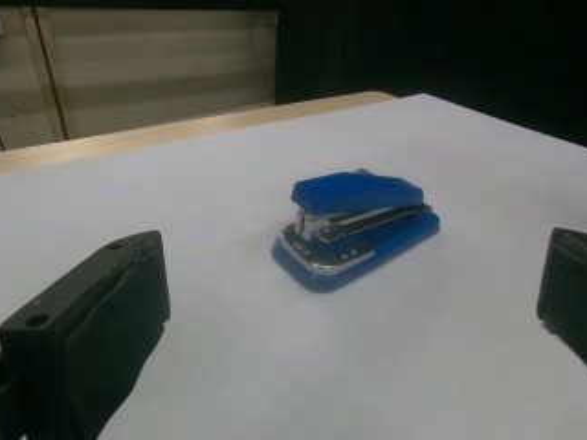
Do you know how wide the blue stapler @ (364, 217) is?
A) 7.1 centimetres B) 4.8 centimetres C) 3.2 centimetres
A)
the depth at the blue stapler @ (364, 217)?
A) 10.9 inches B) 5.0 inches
A)
